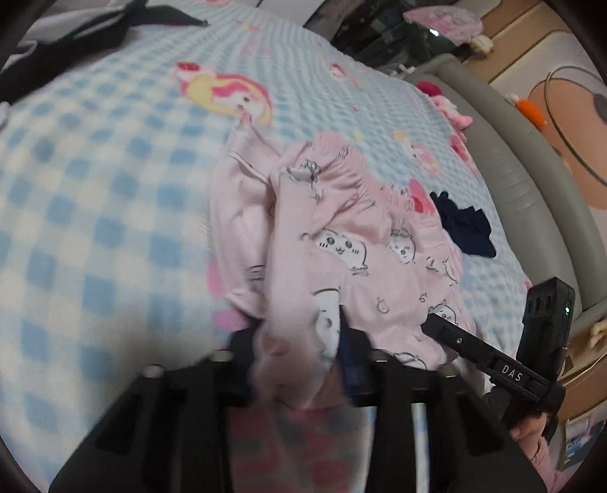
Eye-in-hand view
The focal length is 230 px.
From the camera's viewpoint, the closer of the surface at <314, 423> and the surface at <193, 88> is the surface at <314, 423>.
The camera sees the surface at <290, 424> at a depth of 8 centimeters.
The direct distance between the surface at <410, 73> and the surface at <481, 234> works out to 122 centimeters.
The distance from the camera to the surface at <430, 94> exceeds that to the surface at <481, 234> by 36 centimeters.
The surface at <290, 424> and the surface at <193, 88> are 25 centimeters apart.
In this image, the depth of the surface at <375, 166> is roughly 28 centimeters.
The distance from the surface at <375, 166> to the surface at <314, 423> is 28 centimeters.
